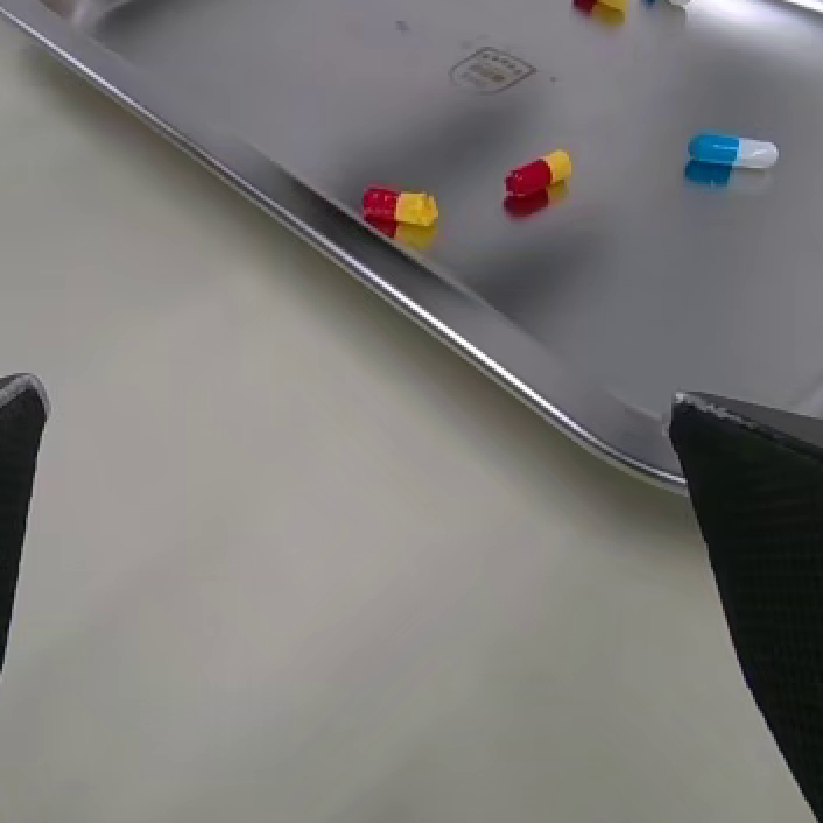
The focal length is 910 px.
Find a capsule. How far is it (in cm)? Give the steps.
Pixel: (733, 150)
Edge pixels: (691, 145), (777, 156)
Size in pixels = sqrt((777 - 691)^2 + (156 - 145)^2) = 87 px
Actual size: about 2.1 cm
Distance from the camera = focal length * actual size / size in pixels = 910 * 2.1 / 87 = 22.0 cm
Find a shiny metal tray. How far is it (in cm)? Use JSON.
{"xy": [332, 8], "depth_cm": 30.7}
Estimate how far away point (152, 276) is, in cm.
23.2
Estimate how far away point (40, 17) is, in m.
0.281
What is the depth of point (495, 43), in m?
0.281
